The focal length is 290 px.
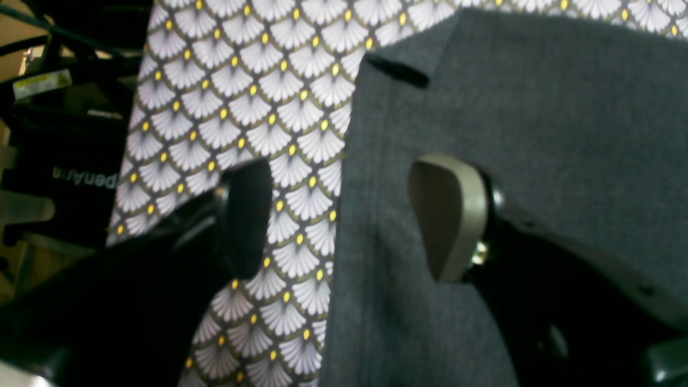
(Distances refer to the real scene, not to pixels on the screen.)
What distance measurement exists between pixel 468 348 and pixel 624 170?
0.458 ft

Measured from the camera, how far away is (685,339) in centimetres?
4.1

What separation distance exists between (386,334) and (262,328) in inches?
3.34

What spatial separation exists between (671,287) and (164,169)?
1.102 ft

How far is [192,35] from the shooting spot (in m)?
0.228

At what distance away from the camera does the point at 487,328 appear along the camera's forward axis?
17.6 cm

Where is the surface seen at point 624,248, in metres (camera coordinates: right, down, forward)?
(0.159, 0.030, 0.166)

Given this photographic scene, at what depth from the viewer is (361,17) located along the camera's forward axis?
8.08 inches

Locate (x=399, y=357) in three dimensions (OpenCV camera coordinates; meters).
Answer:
(0.032, 0.102, 0.184)

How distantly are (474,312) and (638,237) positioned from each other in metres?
0.102

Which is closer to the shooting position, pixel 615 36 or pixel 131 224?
pixel 615 36

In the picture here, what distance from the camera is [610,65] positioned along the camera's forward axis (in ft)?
0.574

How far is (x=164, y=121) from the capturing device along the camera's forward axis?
0.224m

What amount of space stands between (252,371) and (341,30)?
246 mm

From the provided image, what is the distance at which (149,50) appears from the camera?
23.3 cm

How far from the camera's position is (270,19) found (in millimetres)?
217

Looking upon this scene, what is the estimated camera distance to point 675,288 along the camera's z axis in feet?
0.525

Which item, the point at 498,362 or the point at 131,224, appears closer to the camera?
the point at 498,362

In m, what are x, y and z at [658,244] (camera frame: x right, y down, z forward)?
(0.176, 0.027, 0.163)

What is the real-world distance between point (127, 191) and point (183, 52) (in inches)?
4.57
